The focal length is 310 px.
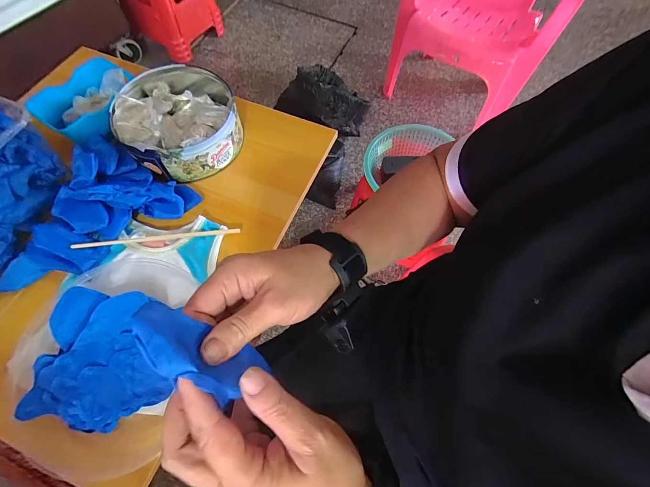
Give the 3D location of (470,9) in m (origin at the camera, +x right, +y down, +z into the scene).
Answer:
(0.478, -0.771, 1.016)

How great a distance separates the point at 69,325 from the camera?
1.256 ft

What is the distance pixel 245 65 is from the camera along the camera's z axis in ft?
4.19

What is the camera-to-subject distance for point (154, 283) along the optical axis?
43.0 cm

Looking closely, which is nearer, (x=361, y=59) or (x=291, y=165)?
(x=291, y=165)

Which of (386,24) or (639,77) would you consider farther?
(386,24)

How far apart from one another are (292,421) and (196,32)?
4.975 ft

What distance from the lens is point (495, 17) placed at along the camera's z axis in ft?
3.25

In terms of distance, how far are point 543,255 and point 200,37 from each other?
5.006ft

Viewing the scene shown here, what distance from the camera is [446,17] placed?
1001 mm

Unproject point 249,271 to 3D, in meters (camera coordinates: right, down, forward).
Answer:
(-0.055, 0.021, 0.225)

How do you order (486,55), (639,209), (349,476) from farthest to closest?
(486,55) → (349,476) → (639,209)

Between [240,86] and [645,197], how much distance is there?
1.33 meters

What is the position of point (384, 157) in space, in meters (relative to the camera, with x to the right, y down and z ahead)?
(0.148, -0.216, 0.772)

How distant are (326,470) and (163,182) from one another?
468 mm

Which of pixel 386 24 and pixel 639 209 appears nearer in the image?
pixel 639 209

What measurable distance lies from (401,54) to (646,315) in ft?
3.57

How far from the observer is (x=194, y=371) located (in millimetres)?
182

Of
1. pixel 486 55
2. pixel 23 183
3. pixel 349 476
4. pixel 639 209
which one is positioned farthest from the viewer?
pixel 486 55

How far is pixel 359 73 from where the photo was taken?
50.05 inches

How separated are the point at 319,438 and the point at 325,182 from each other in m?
0.89

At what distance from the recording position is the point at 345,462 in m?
0.19

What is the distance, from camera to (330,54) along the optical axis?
1.31 m
